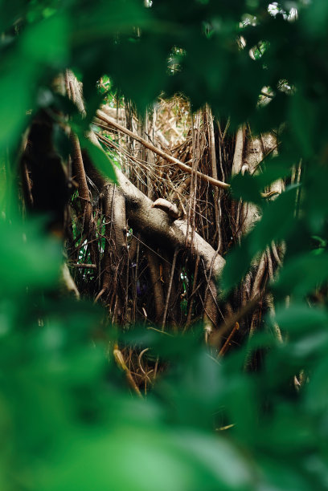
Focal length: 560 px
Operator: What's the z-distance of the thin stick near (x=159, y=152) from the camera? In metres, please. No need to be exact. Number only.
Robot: 3.44
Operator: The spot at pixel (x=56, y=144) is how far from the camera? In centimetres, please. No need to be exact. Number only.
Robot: 176
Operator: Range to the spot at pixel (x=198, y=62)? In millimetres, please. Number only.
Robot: 1499
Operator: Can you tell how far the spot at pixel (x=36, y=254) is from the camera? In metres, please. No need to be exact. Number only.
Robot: 1.33
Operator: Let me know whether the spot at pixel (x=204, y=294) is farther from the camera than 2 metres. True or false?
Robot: true
